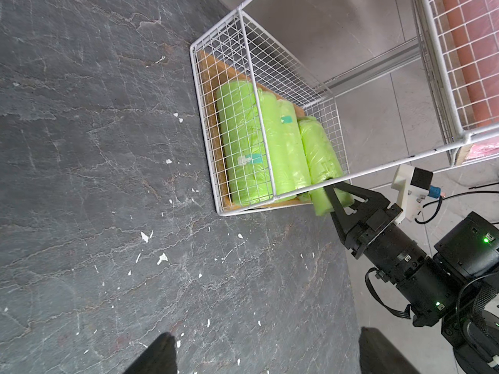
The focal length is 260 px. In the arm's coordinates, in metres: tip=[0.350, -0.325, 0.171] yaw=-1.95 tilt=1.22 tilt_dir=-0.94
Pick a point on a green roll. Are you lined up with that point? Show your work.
Green roll: at (245, 159)
Where the gripper would land if it went straight down: (83, 344)
Error right in the picture ~ 0.093 m
Error up in the picture ~ 0.171 m
Picture right, in the arm's axes = (cos(yaw), sin(yaw)) = (cos(-1.95), sin(-1.95)) = (-0.370, -0.929)
Picture up, in the arm's axes = (-sin(yaw), cos(yaw)) = (0.929, -0.370)
Move = error right * picture right + error up * picture up = 0.093 * (-0.370, -0.929) + 0.171 * (0.929, -0.370) = (0.124, -0.150) m
New position = tip + move = (0.350, -0.325) + (0.124, -0.150) = (0.474, -0.475) m
Length of the move = sqrt(0.124**2 + (-0.150)**2) = 0.195 m
Lined up (within 0.02 m)? 0.195 >= 0.02, so no
